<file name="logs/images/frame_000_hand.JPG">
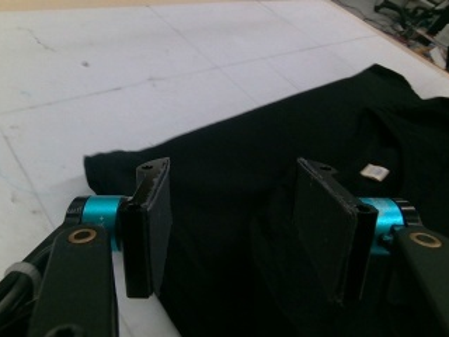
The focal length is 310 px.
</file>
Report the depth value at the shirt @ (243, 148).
Roughly 22.8 cm.
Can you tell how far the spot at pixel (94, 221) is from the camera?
7.2 cm.
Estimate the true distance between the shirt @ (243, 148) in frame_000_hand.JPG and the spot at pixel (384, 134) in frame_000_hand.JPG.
That's roughly 14.4 cm.
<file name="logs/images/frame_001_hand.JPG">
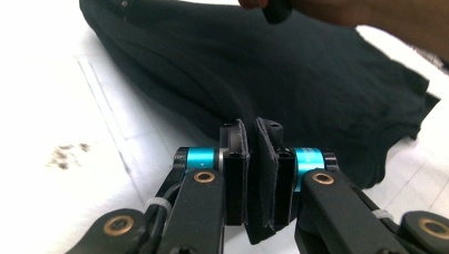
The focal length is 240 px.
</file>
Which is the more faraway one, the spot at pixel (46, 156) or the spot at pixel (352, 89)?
The spot at pixel (352, 89) is further.
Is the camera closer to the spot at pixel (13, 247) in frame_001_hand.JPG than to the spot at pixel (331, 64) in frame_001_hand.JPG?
Yes
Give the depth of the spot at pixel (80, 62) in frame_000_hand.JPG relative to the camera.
Estimated at 24.6 cm.
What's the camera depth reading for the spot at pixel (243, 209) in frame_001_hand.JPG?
Its depth is about 8.4 cm.
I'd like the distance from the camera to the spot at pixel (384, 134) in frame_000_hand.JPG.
The spot at pixel (384, 134) in frame_000_hand.JPG sits about 28.7 cm away.
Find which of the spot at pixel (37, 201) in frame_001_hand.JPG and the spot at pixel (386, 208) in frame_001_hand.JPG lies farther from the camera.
The spot at pixel (386, 208) in frame_001_hand.JPG lies farther out.
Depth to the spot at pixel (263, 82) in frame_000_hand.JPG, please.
Roughly 31.9 cm.
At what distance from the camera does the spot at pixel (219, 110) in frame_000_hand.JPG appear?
Depth: 26.3 cm.
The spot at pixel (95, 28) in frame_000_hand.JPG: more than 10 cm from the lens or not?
Yes
